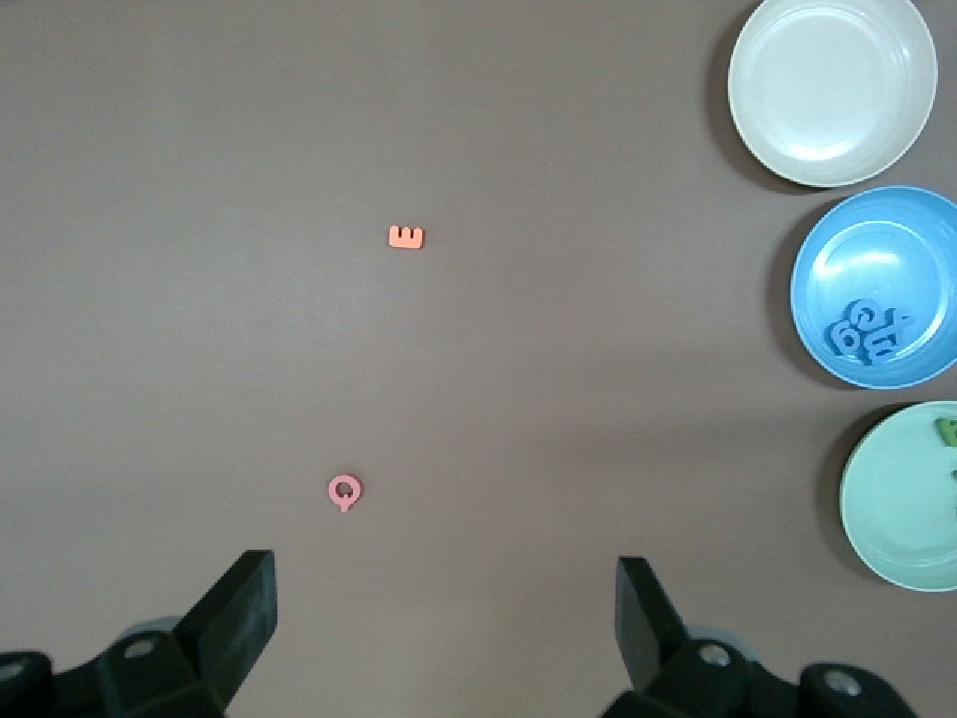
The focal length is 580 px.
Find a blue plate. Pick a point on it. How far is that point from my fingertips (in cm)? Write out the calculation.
Where the fingertips would meet: pixel (446, 584), depth ~ 16.4 cm
Blue plate: pixel (875, 268), depth ~ 58.4 cm
Ahead = object depth - fingertip depth = 58.4 - 16.4 = 42.0 cm
Right of the fingertips ~ 40.9 cm
Down from the fingertips ~ -16.1 cm
Straight-line distance = sqrt(ahead**2 + right**2 + down**2) = sqrt(42.0**2 + 40.9**2 + (-16.1)**2) = 60.8 cm
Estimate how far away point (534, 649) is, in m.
0.620
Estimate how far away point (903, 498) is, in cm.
59.8
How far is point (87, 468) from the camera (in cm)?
60.1
